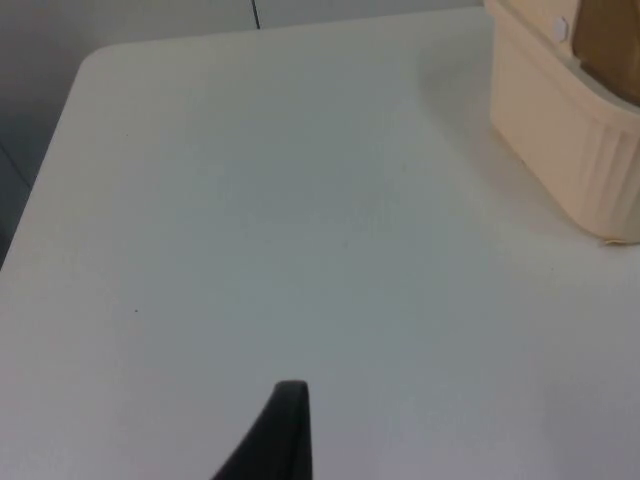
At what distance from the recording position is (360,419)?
1.331ft

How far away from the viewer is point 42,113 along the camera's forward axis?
83.0 centimetres

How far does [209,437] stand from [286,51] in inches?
18.36

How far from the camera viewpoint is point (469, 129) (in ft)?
1.939

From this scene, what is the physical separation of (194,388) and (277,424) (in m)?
0.352

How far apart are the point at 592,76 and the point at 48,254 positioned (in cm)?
45.2

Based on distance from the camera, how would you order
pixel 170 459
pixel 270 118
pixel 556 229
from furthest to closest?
pixel 270 118 → pixel 556 229 → pixel 170 459

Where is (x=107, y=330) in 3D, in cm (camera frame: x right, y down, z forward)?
(-16.6, 6.1, 47.2)

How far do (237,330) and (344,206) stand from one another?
15.0 centimetres

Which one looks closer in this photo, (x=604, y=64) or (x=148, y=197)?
(x=604, y=64)

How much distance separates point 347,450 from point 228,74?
0.457 meters

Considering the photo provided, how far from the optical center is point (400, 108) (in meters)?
0.622

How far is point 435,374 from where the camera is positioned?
16.62 inches

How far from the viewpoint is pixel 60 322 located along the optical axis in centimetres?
48.2

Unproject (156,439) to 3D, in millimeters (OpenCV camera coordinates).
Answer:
(-111, 125, 410)

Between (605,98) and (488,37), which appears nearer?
(605,98)

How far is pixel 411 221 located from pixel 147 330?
0.231 metres

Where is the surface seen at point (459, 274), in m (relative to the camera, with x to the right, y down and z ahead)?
(0.105, 0.018, 0.477)

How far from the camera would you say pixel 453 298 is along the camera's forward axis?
463mm

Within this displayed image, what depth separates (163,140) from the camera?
2.041 ft

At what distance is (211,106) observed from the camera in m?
0.654

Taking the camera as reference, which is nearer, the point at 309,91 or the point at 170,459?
the point at 170,459

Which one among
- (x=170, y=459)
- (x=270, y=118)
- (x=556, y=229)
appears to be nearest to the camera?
(x=170, y=459)
